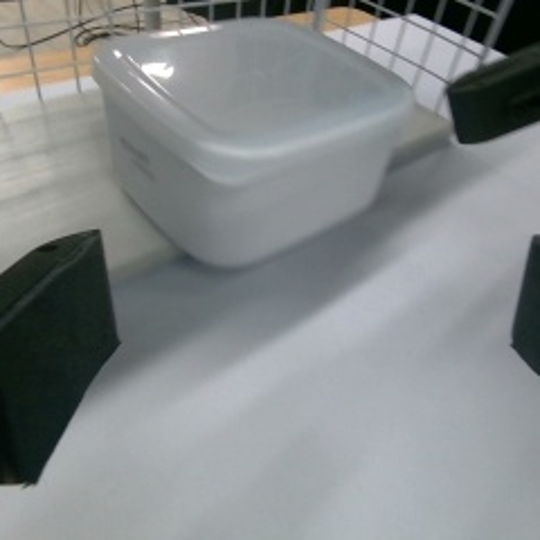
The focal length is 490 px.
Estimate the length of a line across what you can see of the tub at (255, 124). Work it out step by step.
Physical span ≈ 13.8 cm
Edge pixels: (112, 163), (409, 113)
Span in pixels = √((409 − 112)² + (163 − 113)²) = 301 px
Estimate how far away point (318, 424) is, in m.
0.188
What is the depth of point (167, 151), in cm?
18.6
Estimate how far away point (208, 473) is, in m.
0.168
